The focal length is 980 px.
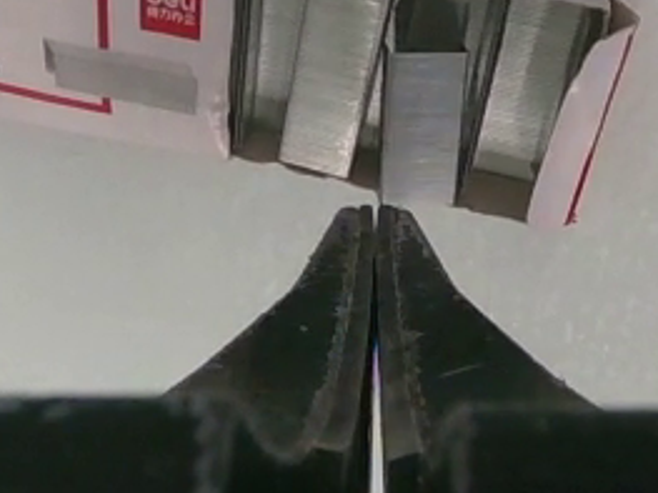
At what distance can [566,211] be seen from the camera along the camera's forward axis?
0.515 ft

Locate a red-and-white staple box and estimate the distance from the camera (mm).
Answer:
(36, 1), 154 mm

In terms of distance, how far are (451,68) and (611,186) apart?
37mm

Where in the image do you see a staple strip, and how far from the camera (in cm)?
[421,123], 15.6 cm

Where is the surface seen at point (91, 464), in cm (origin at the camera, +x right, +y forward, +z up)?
(-0.8, 3.5, -0.7)

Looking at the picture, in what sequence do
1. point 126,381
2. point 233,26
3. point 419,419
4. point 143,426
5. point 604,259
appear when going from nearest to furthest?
point 143,426, point 419,419, point 233,26, point 604,259, point 126,381

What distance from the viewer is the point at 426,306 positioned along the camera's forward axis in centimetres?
10.2

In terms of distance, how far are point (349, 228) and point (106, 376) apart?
0.109 metres

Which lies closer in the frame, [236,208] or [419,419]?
[419,419]

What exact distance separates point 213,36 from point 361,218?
0.130 ft

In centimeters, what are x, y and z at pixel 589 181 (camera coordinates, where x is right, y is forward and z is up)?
(4.4, 16.4, 1.1)

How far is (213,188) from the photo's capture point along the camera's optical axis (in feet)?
0.603

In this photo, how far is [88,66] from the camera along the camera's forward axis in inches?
6.26

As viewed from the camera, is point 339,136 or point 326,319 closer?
point 326,319

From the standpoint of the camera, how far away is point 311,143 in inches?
6.39

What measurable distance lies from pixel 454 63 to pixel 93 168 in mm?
76

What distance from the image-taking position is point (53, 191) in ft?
0.634

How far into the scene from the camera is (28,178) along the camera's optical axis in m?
0.193

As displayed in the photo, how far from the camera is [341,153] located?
0.162m
